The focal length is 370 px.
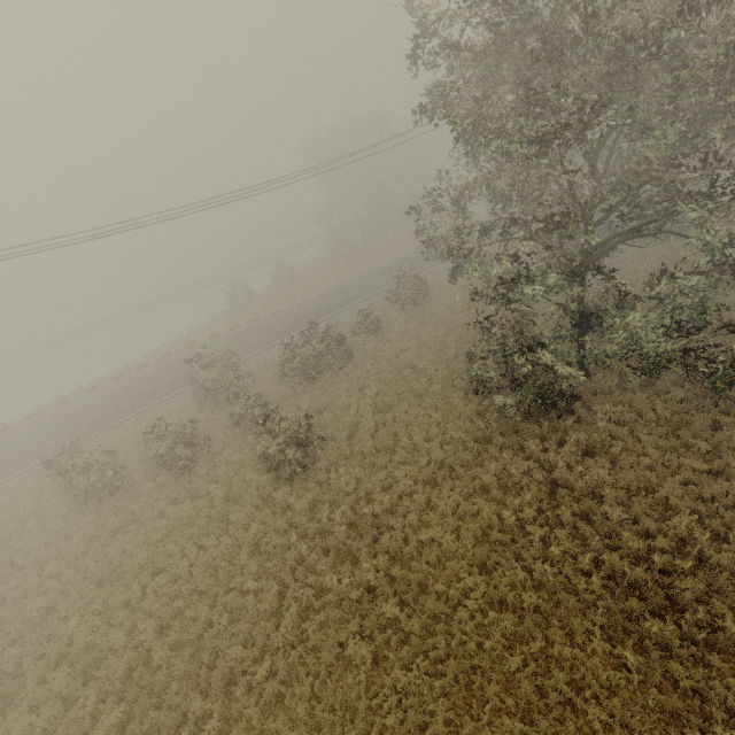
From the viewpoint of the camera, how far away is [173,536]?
566 inches

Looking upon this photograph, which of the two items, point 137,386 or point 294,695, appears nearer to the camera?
point 294,695

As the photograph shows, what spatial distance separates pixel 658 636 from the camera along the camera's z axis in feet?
25.9

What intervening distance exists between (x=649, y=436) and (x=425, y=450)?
7.51 metres

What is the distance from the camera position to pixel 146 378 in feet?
97.4

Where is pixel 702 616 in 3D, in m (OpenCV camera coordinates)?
(7.30, 5.42, 8.02)

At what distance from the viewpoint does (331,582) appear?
35.2 feet

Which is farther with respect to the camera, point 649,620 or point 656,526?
point 656,526

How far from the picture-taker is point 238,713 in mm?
9023

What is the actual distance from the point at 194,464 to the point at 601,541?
1679 centimetres

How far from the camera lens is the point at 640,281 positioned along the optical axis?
2141 centimetres

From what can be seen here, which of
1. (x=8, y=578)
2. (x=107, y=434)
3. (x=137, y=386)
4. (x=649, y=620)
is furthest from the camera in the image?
(x=137, y=386)

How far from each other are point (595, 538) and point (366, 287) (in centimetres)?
2804

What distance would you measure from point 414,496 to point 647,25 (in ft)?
43.0

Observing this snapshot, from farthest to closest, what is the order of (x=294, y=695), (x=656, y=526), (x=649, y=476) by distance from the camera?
(x=649, y=476), (x=656, y=526), (x=294, y=695)

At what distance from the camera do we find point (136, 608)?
40.8 ft

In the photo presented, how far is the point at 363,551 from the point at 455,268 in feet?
38.9

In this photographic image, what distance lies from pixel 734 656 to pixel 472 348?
38.5ft

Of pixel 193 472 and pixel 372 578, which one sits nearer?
pixel 372 578
